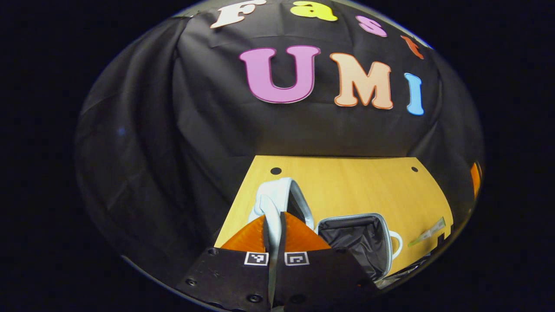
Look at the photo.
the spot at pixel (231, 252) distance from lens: 6.5 centimeters
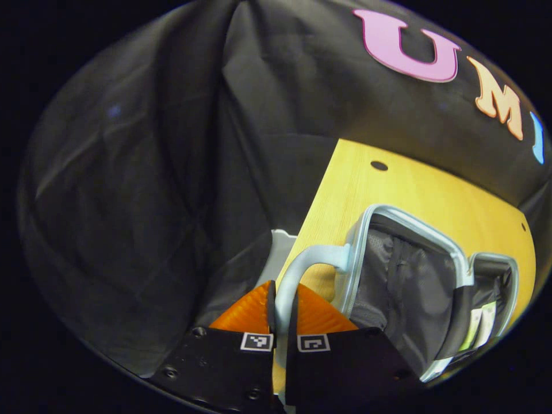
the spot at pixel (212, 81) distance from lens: 40.4 centimeters
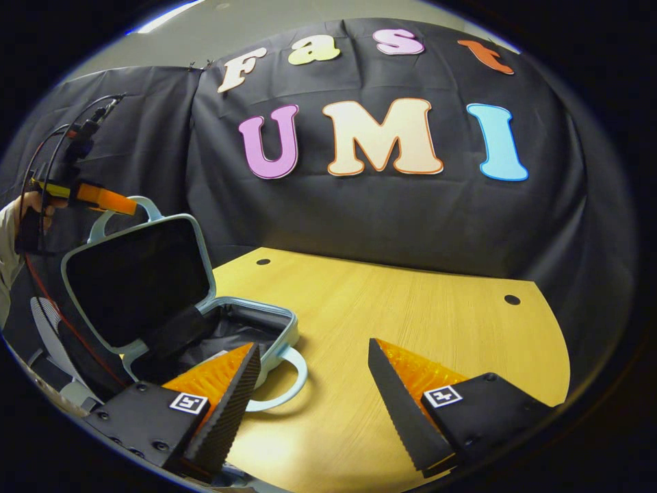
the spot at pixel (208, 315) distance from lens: 42.9 centimeters
